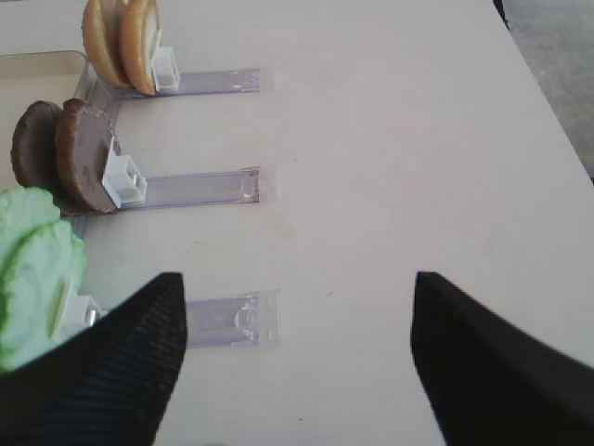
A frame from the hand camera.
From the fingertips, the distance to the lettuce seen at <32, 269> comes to 8 in.
